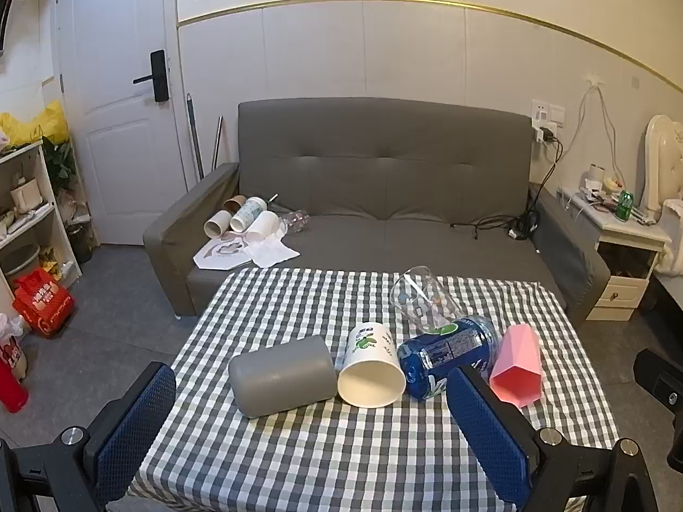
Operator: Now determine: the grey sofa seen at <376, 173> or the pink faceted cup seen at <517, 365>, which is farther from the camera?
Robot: The more distant is the grey sofa.
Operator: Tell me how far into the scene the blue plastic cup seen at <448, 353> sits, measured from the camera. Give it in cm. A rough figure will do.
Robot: Depth: 32 cm.
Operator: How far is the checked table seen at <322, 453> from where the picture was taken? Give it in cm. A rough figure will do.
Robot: Roughly 29 cm.
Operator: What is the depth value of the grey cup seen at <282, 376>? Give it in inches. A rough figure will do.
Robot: Estimated at 12 in.
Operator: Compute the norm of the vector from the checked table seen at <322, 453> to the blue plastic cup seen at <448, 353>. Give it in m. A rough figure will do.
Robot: It's about 0.16 m.
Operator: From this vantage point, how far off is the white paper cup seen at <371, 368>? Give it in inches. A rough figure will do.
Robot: Depth: 13 in.
